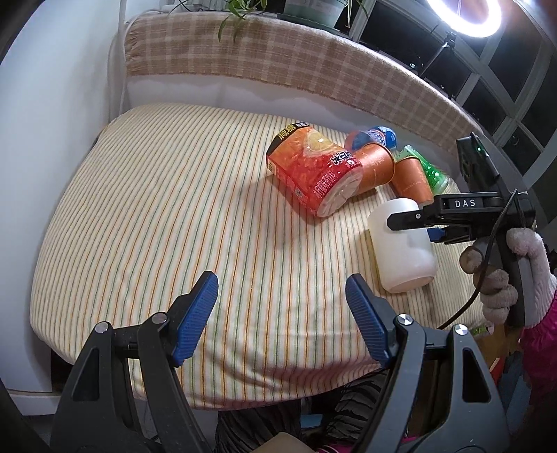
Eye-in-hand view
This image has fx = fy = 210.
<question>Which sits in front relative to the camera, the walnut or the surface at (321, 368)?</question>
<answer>not in the image</answer>
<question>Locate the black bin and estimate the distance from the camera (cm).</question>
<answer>not in the image</answer>
